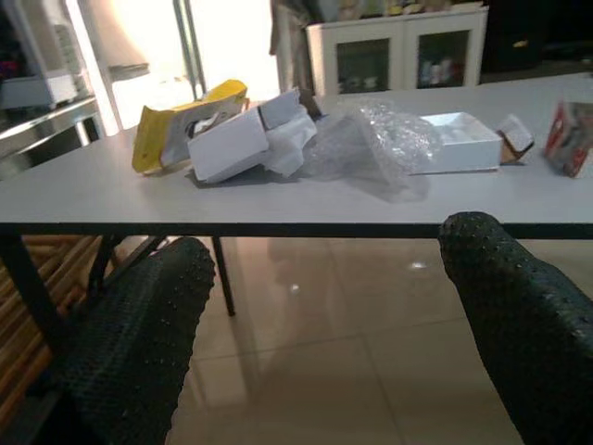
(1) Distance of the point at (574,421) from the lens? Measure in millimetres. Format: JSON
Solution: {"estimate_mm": 59}
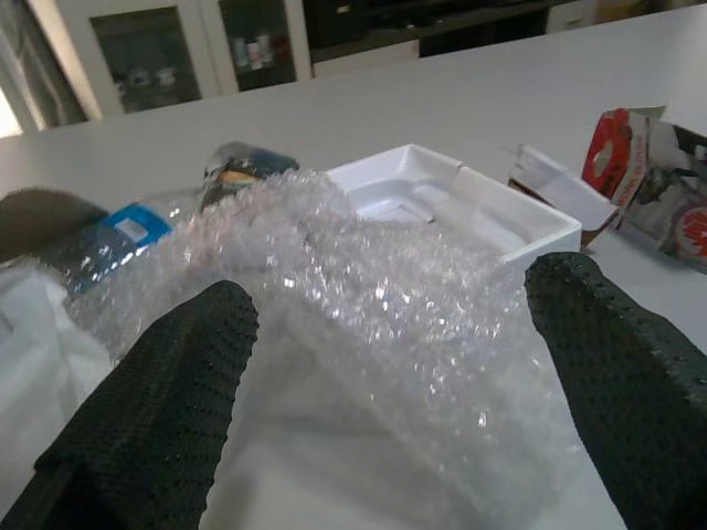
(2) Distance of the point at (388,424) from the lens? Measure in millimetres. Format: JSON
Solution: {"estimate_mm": 122}
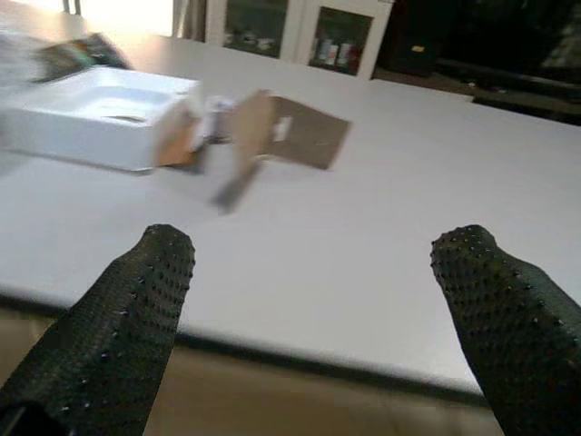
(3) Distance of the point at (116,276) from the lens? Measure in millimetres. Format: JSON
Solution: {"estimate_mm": 69}
